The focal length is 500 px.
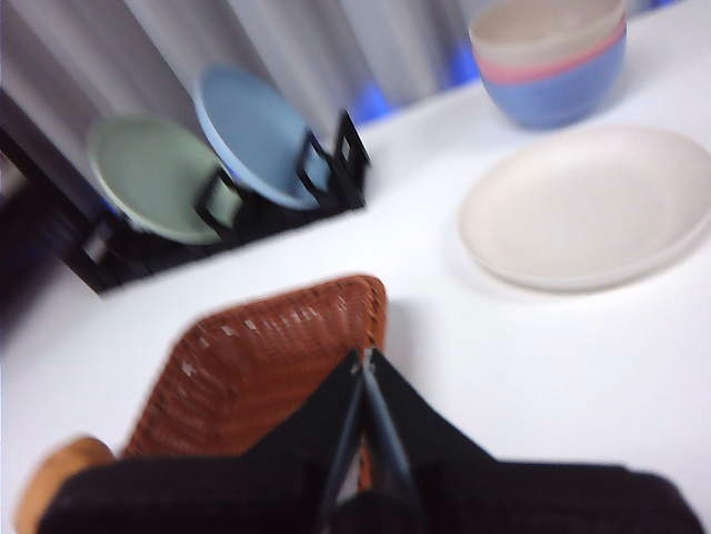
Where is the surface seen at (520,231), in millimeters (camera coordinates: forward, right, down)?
(448, 140, -30)

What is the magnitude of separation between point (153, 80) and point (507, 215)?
60.5 cm

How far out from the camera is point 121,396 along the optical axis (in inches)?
20.36

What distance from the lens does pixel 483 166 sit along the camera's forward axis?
0.558 meters

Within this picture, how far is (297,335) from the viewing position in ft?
1.420

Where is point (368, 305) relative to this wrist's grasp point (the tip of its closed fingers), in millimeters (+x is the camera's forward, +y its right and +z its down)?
(248, 2, 0)

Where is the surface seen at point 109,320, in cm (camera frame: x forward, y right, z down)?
(64.6, -32.7, 7.1)

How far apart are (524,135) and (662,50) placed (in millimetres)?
195

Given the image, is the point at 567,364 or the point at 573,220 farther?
the point at 573,220

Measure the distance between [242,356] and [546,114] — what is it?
38.8cm

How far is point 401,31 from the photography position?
68.9 centimetres

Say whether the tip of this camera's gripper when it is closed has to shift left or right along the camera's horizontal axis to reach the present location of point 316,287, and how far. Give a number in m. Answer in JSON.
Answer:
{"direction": "left", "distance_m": 0.040}

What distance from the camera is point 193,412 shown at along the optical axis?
41.1cm

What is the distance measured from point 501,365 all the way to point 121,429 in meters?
0.359

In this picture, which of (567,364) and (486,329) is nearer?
(567,364)

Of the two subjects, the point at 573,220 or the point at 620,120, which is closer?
the point at 573,220

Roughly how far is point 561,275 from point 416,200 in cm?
23.1

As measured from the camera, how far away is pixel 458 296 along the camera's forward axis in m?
0.429

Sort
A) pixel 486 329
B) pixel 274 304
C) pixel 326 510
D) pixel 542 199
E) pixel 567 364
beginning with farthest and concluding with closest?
pixel 542 199
pixel 274 304
pixel 486 329
pixel 567 364
pixel 326 510

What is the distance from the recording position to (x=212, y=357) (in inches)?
17.75

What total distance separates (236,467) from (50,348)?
2.366ft

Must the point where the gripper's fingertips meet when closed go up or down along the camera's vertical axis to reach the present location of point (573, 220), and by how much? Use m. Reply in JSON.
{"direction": "up", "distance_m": 0.068}

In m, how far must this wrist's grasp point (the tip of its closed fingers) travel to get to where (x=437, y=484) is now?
0.062

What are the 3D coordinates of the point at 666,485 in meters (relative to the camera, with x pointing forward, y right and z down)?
(0.057, 0.034, 0.025)

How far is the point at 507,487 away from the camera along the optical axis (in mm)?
55

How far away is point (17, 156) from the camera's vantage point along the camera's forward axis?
0.828m

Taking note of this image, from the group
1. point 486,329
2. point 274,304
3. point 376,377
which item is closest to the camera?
point 376,377
